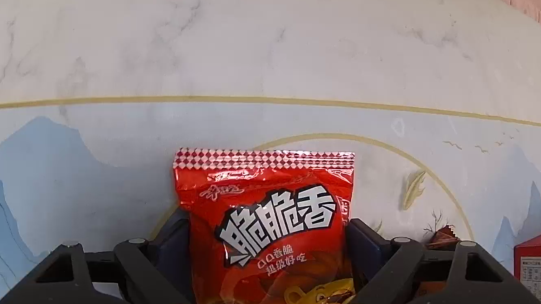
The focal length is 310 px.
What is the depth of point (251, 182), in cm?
14.3
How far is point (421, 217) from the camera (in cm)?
18.7
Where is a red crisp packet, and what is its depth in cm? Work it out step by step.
Pixel: (269, 215)
Opposite edges: (191, 229), (344, 229)
Size in pixels = 344 - 191 = 153 px
Real size: about 7.2 cm
Distance from the camera = focal length * real size / size in pixels = 310 * 7.2 / 153 = 14.6 cm
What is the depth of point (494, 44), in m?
0.254
